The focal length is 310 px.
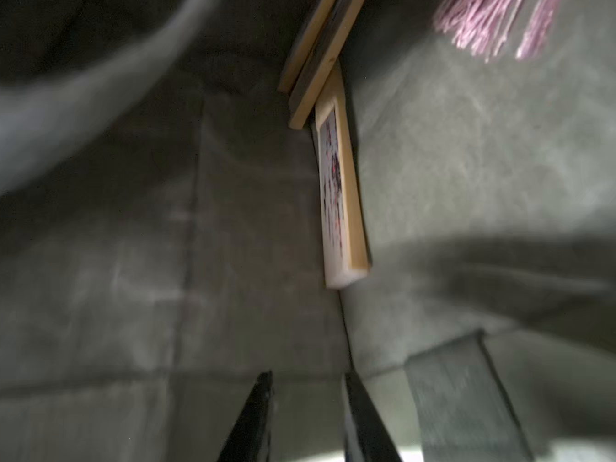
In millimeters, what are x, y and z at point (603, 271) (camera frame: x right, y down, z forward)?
(76, 10, 81)

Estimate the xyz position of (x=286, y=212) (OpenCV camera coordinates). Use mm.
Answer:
(-13, -12, 199)

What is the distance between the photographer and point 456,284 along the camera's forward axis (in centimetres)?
12.2

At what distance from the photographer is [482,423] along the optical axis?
0.367 ft

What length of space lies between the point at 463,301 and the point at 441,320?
0.045 feet

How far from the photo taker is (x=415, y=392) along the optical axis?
139mm

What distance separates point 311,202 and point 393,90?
83 mm

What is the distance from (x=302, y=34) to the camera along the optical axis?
0.219 metres

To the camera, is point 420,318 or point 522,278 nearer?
point 522,278

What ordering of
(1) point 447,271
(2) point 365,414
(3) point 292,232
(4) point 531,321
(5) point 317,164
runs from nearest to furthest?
(2) point 365,414 → (4) point 531,321 → (1) point 447,271 → (3) point 292,232 → (5) point 317,164

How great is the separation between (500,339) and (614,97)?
0.073 meters

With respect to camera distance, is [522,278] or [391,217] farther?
[391,217]

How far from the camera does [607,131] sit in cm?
7.9

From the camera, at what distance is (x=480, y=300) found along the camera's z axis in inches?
4.44

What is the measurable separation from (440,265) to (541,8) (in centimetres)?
8.9

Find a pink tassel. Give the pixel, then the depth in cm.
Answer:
[486, 2], 11.4 cm

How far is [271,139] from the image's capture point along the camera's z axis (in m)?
0.222

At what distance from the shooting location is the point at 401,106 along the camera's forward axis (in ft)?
0.508
